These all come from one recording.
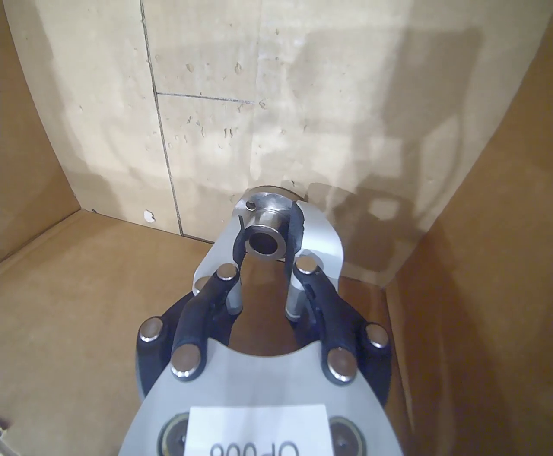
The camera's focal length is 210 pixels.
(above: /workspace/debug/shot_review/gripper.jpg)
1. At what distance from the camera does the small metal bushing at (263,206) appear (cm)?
14.7
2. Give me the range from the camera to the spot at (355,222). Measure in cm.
14.9
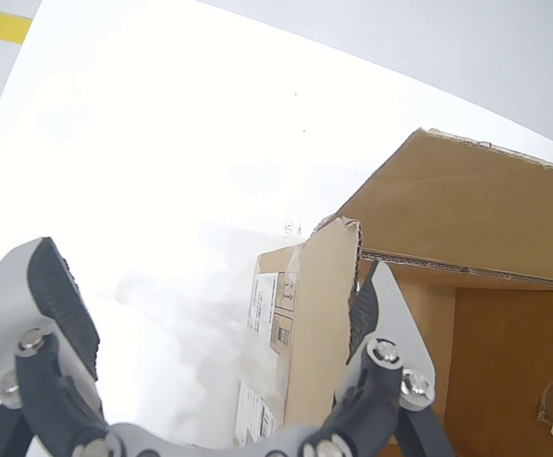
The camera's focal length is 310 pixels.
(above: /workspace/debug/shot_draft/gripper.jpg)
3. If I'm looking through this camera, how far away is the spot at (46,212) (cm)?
32.6
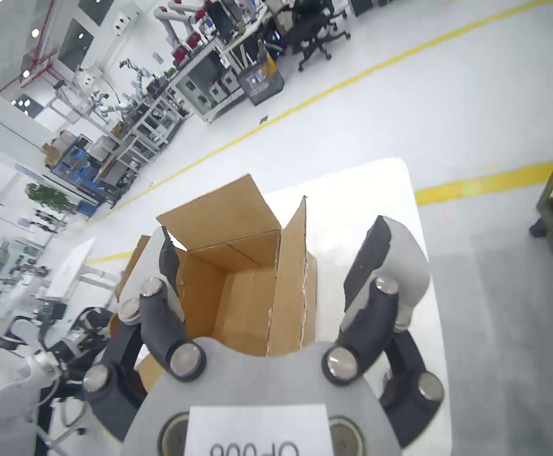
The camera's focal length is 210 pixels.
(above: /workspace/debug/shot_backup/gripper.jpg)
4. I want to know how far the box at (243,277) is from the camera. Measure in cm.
59.4
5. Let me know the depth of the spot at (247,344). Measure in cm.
48.8
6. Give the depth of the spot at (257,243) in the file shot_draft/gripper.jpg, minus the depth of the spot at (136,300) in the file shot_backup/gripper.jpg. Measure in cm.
32.3
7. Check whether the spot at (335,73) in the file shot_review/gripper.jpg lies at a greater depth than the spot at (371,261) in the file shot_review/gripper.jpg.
No
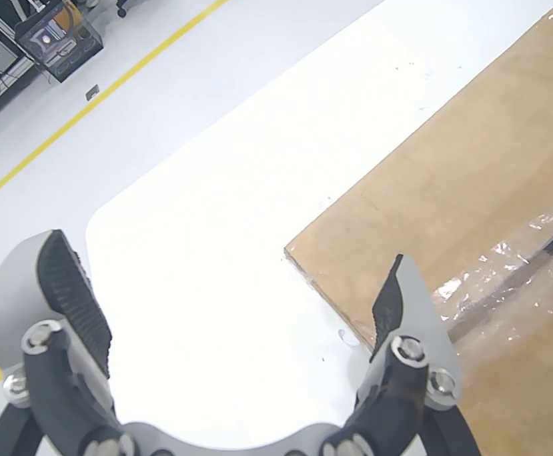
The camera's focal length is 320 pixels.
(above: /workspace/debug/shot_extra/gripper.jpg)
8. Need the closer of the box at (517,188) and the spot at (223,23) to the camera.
box at (517,188)
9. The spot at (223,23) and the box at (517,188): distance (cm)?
212.5
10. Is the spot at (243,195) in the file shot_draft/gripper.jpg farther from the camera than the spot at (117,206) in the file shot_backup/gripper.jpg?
No
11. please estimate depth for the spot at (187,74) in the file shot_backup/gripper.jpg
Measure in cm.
326.3
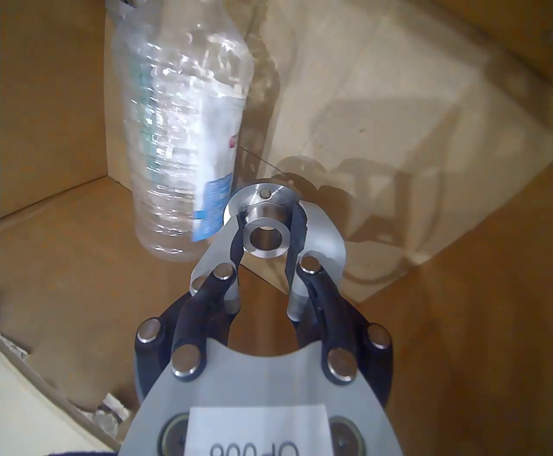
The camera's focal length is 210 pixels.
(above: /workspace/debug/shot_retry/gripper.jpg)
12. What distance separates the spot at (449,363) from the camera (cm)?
8.2
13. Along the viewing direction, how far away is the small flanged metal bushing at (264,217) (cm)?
11.9
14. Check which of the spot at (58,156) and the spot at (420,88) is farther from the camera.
spot at (58,156)
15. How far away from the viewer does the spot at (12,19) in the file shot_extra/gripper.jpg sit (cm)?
225.4
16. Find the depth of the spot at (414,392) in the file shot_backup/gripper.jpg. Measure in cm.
6.2
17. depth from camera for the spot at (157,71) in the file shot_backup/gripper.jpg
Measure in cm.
497.1
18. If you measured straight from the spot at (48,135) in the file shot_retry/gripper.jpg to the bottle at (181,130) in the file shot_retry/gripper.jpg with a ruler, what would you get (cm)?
14.1
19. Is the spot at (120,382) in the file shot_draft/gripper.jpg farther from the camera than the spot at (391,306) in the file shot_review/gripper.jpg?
Yes
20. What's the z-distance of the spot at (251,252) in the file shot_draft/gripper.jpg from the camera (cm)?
40.2
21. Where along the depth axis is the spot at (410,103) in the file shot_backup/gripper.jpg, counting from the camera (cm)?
135.1
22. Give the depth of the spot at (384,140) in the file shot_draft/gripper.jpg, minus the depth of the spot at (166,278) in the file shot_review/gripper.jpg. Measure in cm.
32.4
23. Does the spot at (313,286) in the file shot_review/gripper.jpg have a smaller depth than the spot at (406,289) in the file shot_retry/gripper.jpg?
Yes
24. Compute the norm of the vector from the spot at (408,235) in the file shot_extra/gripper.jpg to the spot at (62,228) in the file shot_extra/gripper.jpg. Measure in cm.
184.9
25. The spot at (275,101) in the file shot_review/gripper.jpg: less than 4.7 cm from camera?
No
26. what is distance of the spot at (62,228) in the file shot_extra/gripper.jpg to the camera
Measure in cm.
159.4
